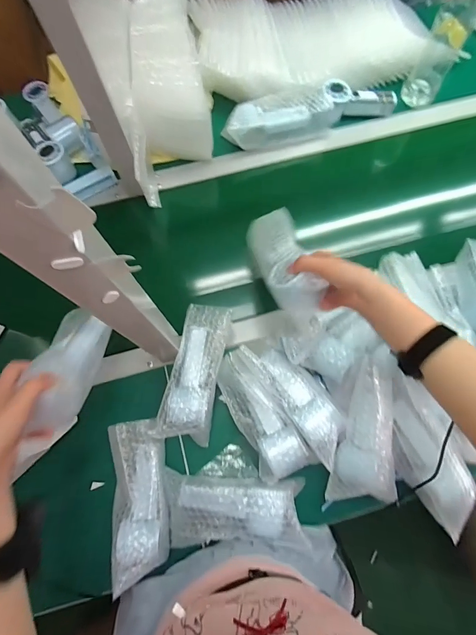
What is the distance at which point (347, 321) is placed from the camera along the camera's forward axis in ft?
1.750

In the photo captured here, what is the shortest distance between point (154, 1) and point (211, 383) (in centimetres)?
68.6

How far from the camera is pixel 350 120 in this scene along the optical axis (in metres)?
0.707

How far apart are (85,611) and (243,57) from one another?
1157 mm

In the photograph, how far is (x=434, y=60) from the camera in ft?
2.072

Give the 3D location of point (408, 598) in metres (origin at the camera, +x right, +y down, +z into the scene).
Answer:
(0.532, 0.876, 1.044)

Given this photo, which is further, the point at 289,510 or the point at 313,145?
the point at 313,145

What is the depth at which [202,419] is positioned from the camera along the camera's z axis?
1.617 ft

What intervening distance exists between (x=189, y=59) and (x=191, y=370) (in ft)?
1.802

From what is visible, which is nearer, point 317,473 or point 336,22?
point 317,473

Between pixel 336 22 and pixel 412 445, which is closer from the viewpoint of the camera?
pixel 412 445

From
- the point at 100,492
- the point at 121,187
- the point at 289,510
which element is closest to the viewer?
the point at 289,510

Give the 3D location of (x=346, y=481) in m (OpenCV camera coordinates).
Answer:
(0.150, 0.227, 0.462)

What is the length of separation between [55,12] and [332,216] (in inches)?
37.36

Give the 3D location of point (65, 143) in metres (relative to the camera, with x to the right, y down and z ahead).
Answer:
(-0.329, -0.331, 0.638)

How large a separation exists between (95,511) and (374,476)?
1.365 ft

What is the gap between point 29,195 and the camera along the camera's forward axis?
152 mm

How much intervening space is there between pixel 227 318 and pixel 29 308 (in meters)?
0.476

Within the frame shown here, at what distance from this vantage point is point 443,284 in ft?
1.822

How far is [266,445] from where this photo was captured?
0.481 metres

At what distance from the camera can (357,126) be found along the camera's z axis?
27.81 inches

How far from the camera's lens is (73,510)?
499mm

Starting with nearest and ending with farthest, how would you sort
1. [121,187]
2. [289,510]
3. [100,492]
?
[289,510] < [100,492] < [121,187]
